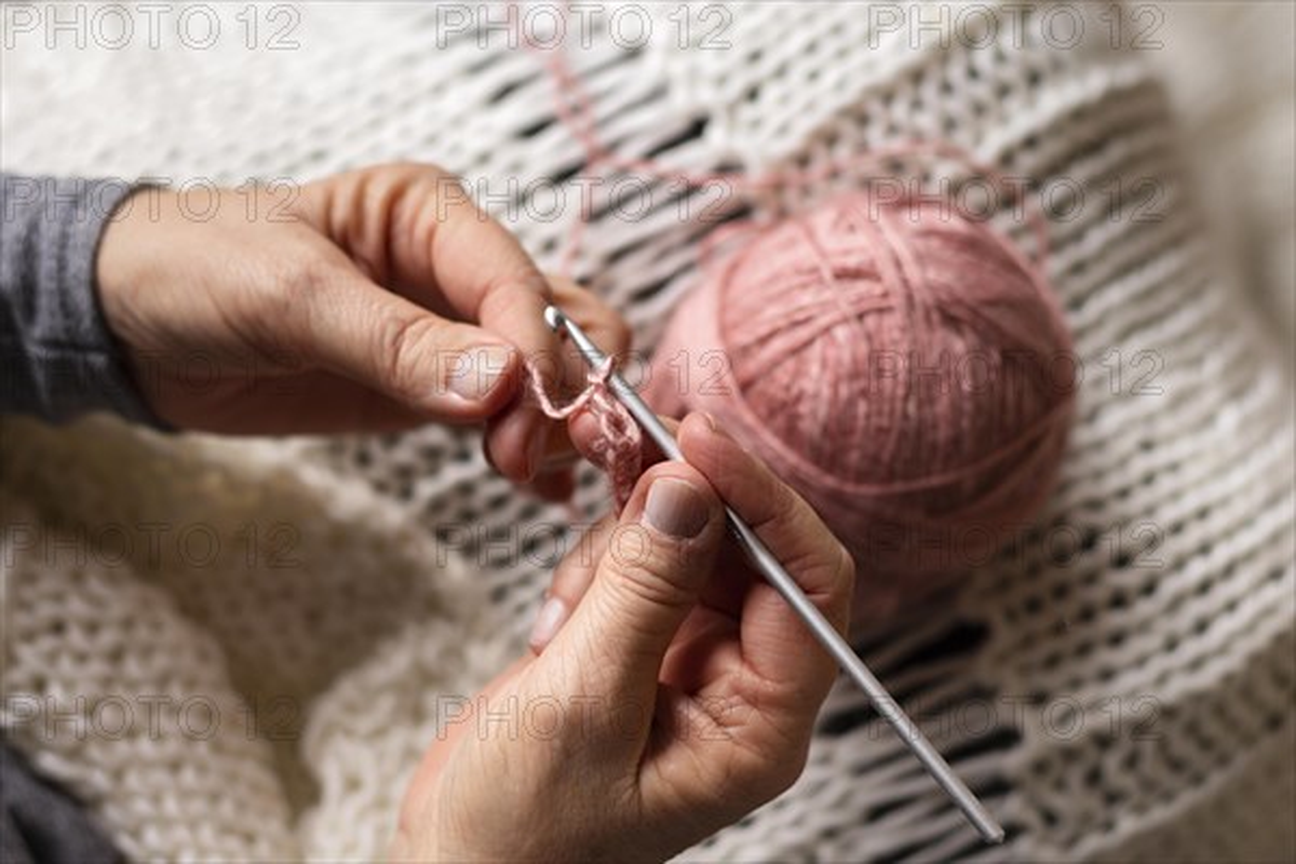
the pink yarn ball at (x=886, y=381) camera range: 43 centimetres.
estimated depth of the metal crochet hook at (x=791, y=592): 38 centimetres.
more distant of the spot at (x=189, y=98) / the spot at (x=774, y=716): The spot at (x=189, y=98).
